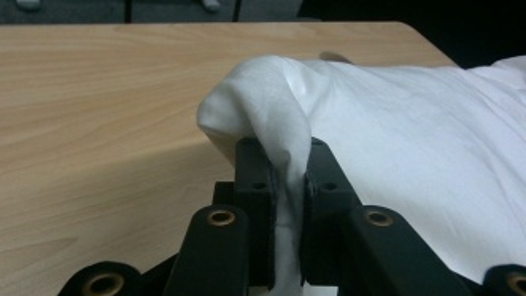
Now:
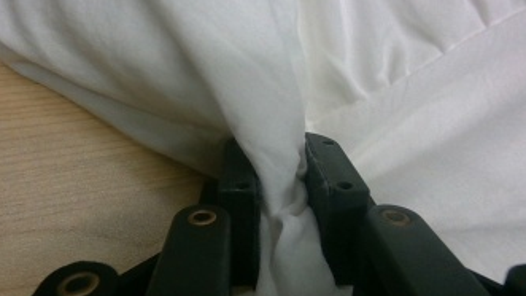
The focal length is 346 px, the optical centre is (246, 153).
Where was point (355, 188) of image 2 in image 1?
on the gripper
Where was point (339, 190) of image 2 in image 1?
on the gripper
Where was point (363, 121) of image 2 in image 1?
out of view
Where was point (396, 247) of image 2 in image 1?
on the gripper
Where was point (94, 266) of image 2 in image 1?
on the gripper
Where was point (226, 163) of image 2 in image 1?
on the gripper
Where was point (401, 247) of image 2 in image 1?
on the gripper
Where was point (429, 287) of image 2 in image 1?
on the gripper
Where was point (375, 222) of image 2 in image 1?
on the gripper
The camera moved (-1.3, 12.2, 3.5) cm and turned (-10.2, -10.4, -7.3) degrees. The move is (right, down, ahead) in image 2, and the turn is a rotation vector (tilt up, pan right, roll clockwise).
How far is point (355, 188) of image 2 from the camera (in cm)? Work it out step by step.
Same point in image 1: it moves with the camera, so can't triangulate
Depth by eye ≈ 7.5 cm
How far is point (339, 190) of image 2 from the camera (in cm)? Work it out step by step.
Same point in image 1: it moves with the camera, so can't triangulate
Depth by eye ≈ 7.5 cm
